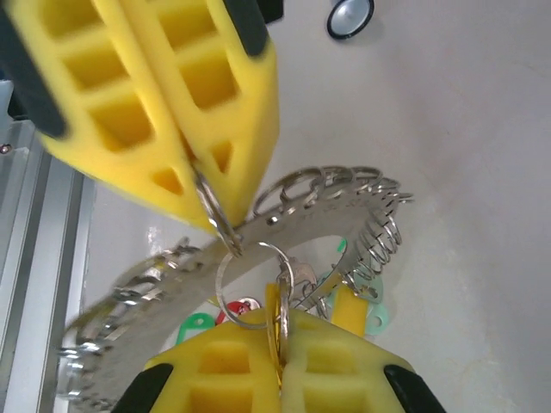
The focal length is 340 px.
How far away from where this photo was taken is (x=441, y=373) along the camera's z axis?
0.638 ft

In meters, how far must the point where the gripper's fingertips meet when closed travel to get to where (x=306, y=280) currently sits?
0.12

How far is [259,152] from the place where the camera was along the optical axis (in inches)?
2.94

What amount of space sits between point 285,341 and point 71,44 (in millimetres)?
72

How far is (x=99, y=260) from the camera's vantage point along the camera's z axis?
233 mm

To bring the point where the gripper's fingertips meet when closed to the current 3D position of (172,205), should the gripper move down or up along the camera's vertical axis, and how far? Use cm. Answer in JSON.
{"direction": "up", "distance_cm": 3.4}

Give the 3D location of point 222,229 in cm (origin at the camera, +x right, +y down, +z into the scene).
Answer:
(-1.1, 0.5, 7.2)

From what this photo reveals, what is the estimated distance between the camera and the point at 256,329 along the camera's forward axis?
0.08 metres

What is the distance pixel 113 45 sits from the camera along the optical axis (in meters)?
0.07

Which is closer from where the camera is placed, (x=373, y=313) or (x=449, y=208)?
(x=373, y=313)

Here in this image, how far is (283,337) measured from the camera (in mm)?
70

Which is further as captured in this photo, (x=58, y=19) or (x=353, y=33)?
(x=353, y=33)

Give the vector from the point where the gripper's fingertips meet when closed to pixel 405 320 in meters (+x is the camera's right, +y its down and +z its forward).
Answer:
(0.080, 0.037, 0.114)

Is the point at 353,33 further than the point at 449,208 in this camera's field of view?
Yes

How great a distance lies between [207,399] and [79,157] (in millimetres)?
52

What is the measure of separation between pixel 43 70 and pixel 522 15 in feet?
1.33

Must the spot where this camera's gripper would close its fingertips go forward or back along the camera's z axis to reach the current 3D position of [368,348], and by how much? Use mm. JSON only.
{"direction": "back", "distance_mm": 24}

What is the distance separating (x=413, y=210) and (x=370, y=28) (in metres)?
0.19

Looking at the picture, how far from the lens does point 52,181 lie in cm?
26.3

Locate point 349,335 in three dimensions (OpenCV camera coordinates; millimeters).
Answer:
(17, 29, 74)

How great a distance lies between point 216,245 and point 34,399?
19.9 cm

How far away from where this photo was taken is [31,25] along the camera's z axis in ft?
0.21

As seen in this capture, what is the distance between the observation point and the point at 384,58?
302 millimetres

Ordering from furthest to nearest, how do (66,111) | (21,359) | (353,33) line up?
(353,33)
(21,359)
(66,111)

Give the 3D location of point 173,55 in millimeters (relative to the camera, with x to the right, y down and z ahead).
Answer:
(-20, -30, 67)

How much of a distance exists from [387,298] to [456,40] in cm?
25.0

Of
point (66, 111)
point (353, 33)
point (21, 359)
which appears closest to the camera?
point (66, 111)
